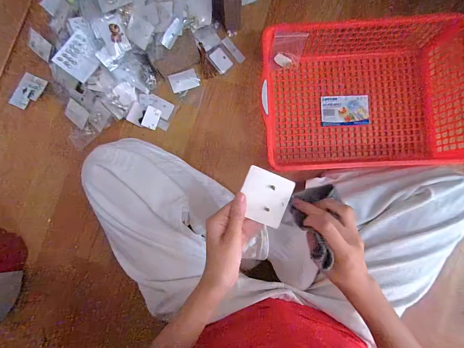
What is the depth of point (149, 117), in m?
0.57
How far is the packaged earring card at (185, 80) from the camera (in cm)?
58.6
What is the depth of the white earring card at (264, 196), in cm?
33.4
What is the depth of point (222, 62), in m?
0.57
